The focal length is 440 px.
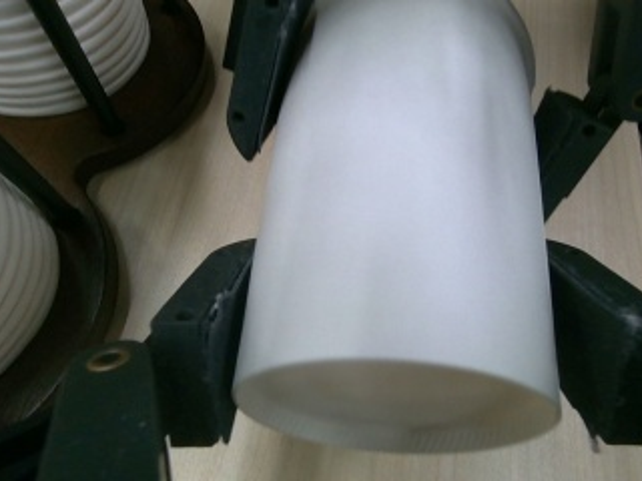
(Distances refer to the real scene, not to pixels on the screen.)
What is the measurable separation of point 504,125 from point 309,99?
34 millimetres

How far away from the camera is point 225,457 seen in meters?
0.13

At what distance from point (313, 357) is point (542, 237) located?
0.144 feet

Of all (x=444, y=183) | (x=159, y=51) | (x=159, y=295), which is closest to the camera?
(x=444, y=183)

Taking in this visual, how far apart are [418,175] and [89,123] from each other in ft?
0.48

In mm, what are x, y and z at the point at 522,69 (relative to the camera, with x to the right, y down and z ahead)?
(41, -35, 86)

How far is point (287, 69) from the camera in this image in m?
0.10

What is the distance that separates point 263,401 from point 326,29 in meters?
0.07

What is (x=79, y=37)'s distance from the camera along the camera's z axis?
0.14 m

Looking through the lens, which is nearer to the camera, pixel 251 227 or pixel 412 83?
pixel 412 83

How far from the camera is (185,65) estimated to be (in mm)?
178

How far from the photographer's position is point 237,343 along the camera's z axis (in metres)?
0.08

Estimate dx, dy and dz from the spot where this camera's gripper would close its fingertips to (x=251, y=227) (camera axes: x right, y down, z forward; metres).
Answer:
(-0.043, -0.013, 0.052)

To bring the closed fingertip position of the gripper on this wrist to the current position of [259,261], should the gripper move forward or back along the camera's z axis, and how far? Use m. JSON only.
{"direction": "back", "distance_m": 0.040}

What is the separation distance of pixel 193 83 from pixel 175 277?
7.8 cm

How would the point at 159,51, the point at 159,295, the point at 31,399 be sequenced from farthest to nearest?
the point at 159,51 → the point at 159,295 → the point at 31,399

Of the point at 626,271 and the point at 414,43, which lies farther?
the point at 626,271

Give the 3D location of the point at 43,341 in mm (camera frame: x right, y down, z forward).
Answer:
(-81, 30, 133)

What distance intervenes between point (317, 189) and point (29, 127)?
0.471 feet

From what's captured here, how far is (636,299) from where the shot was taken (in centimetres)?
6.3

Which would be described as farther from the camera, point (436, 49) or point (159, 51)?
point (159, 51)

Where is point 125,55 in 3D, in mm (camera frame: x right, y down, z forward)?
(-71, -68, 164)

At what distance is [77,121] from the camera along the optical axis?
164 millimetres

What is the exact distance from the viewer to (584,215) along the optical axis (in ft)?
0.56

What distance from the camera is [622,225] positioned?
0.557 ft

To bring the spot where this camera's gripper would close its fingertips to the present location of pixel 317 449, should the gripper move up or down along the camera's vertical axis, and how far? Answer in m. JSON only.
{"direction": "down", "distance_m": 0.058}

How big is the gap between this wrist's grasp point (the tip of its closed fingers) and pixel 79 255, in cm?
10.0
